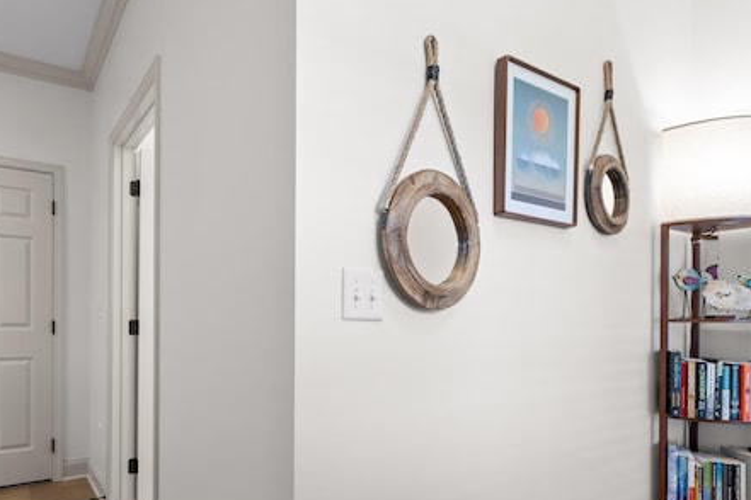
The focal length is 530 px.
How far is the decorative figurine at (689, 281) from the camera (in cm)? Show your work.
Edge pixels: (671, 280), (706, 280)
Physical size ≈ 12.8 cm
Apparent size = 706 - 671 = 35 px
Distance = focal length * physical size / apparent size = 530 * 12.8 / 35 = 193.8 cm
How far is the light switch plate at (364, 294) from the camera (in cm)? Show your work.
Edge pixels: (362, 268), (362, 321)
Physical size ≈ 12.0 cm
Apparent size = 321 - 268 = 53 px
Distance = focal length * physical size / apparent size = 530 * 12.0 / 53 = 120.0 cm
